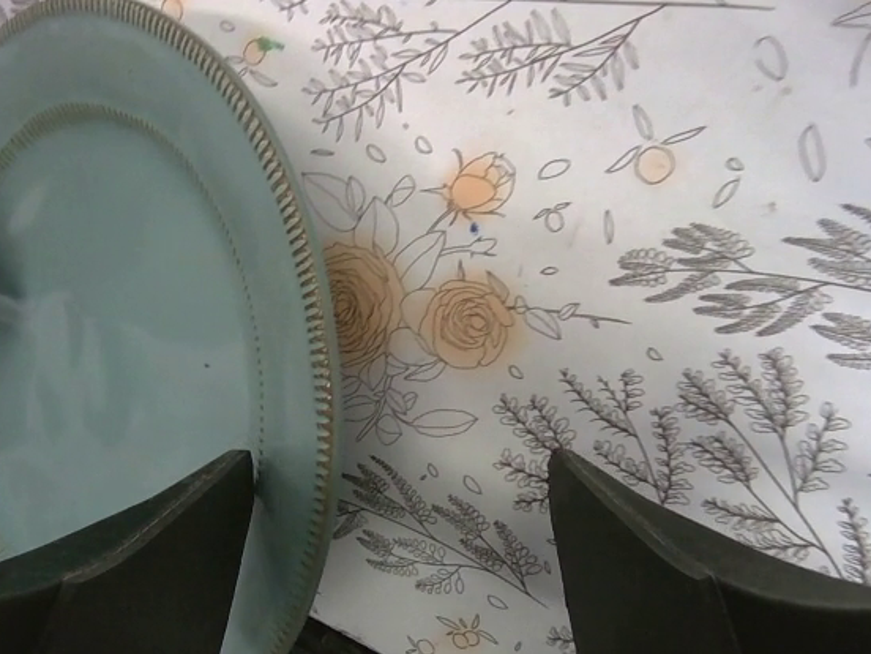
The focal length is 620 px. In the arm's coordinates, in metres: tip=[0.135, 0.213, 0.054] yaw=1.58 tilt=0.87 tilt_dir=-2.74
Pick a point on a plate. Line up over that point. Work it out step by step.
Plate: pixel (155, 335)
Going straight down, the gripper lands at: (459, 437)
Gap right in the image ≈ -0.084 m
Gap up in the image ≈ 0.030 m
Image right, in the arm's axes = (cos(yaw), sin(yaw)) = (cos(1.58), sin(1.58)) = (-0.009, 1.000)
Image up, in the arm's axes = (-sin(yaw), cos(yaw)) = (-1.000, -0.009)
Move = gap right · image right + gap up · image up = -0.084 · (-0.009, 1.000) + 0.030 · (-1.000, -0.009) = (-0.029, -0.084) m
Target = tip + move = (0.135, 0.213) + (-0.029, -0.084) = (0.106, 0.129) m
Distance to move = √((-0.029)² + (-0.084)²) = 0.089 m
Lined up before the move (within 0.02 m)? 0.089 ≥ 0.02, so no
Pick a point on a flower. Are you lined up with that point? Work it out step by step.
Flower: pixel (365, 283)
Going straight down, the gripper lands at: (459, 437)
Gap right in the image ≈ -0.032 m
Gap up in the image ≈ 0.046 m
Image right, in the arm's axes = (cos(yaw), sin(yaw)) = (cos(1.58), sin(1.58)) = (-0.009, 1.000)
Image up, in the arm's axes = (-sin(yaw), cos(yaw)) = (-1.000, -0.009)
Move = gap right · image right + gap up · image up = -0.032 · (-0.009, 1.000) + 0.046 · (-1.000, -0.009) = (-0.046, -0.032) m
Target = tip + move = (0.135, 0.213) + (-0.046, -0.032) = (0.089, 0.181) m
Distance to move = √((-0.046)² + (-0.032)²) = 0.056 m
Lined up (within 0.02 m)? 0.056 ≥ 0.02, so no
